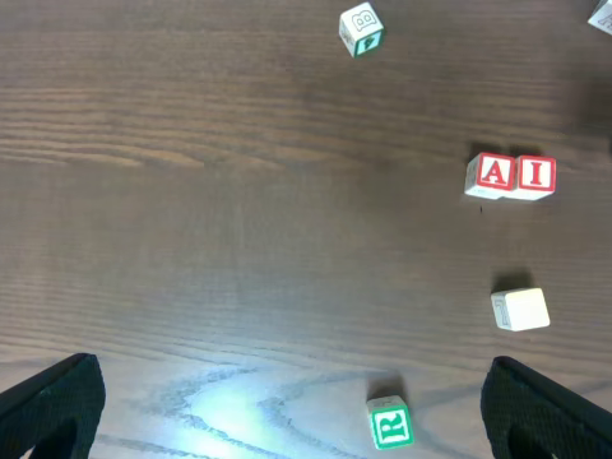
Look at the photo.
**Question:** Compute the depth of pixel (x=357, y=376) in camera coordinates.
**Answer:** Roughly 35.9 cm from the viewpoint.

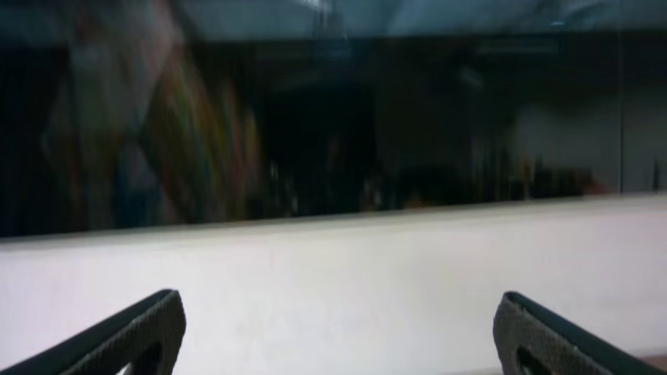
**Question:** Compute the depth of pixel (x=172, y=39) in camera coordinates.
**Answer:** Roughly 75.3 cm from the viewpoint.

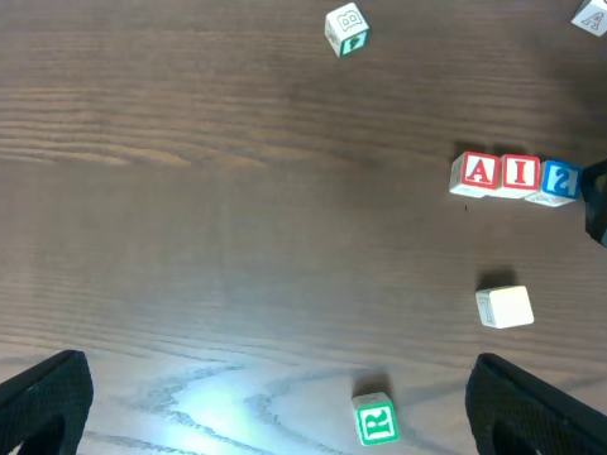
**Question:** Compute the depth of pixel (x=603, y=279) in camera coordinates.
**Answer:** Roughly 37.4 cm from the viewpoint.

